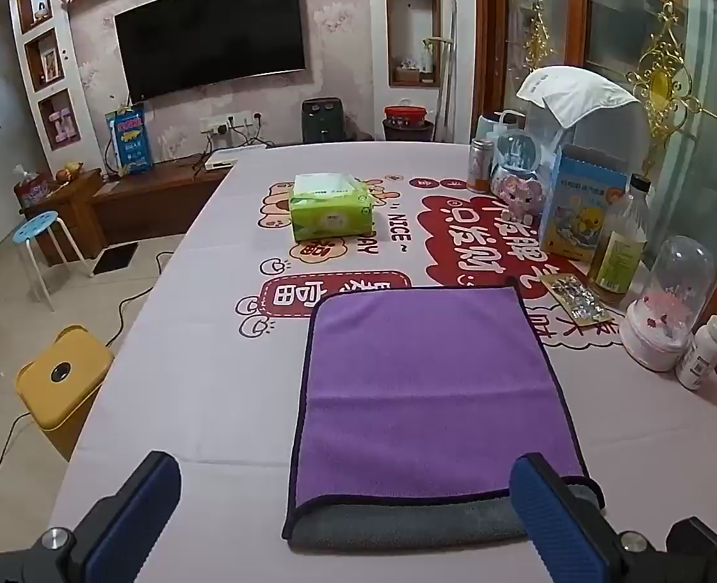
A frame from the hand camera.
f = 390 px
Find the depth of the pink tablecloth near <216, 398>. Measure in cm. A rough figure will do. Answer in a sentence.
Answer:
That's 42 centimeters.
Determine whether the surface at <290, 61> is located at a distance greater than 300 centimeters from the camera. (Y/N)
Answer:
N.
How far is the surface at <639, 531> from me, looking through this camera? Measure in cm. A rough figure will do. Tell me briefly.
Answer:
Looks like 27 centimeters.
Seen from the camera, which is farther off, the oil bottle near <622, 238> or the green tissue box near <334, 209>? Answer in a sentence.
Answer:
The green tissue box is farther.
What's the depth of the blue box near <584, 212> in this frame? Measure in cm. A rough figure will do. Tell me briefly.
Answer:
57 centimeters.
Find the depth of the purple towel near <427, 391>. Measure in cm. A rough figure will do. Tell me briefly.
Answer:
Close to 41 centimeters.
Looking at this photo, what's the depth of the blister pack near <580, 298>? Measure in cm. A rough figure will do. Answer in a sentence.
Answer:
The camera is 53 centimeters from the blister pack near <580, 298>.
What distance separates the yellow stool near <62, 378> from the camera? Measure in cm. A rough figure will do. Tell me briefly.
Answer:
82 centimeters or so.
